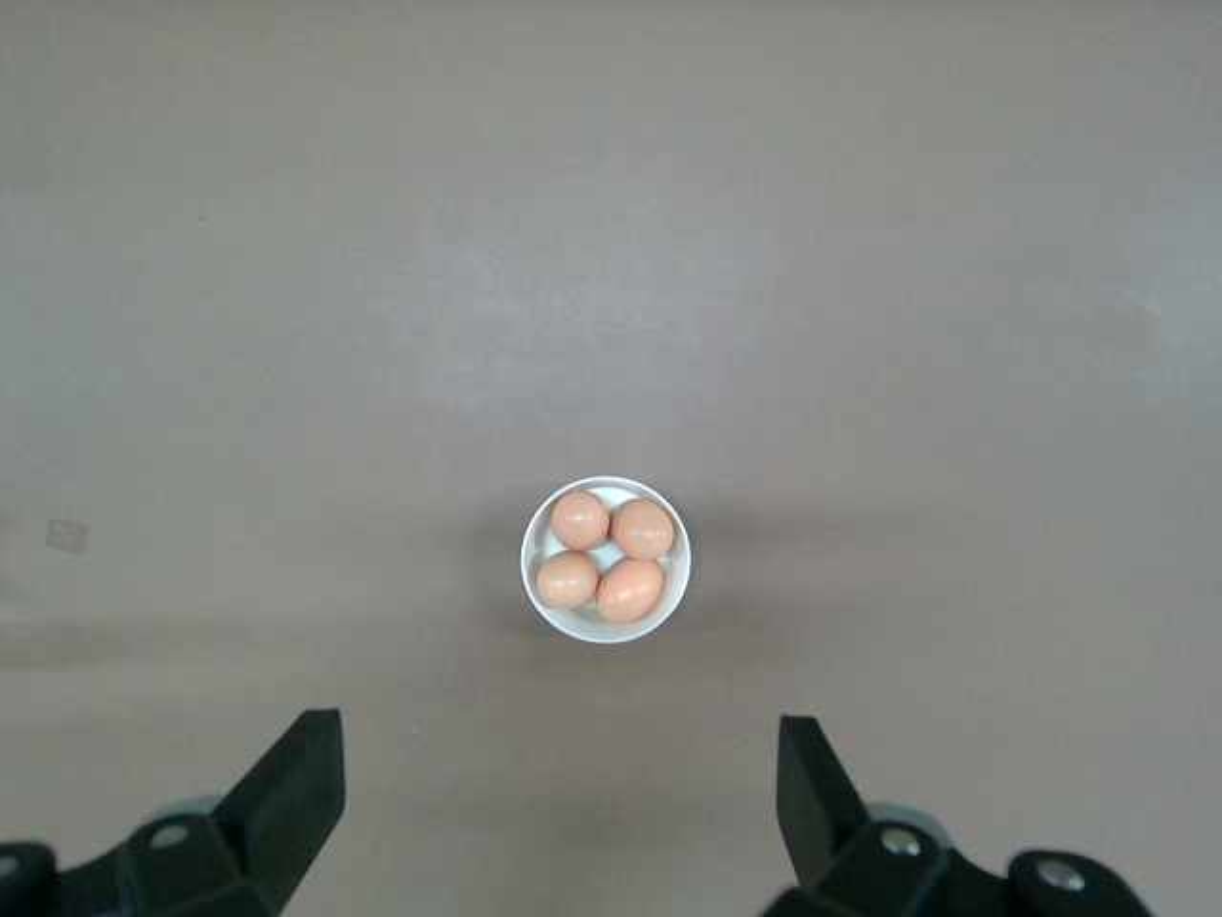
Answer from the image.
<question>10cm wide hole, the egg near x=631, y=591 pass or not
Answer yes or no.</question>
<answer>yes</answer>
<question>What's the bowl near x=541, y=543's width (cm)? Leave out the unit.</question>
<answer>12.1</answer>
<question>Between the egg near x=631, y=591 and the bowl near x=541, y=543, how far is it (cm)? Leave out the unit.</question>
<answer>7.5</answer>
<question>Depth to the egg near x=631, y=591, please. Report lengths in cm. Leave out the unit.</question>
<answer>51.9</answer>
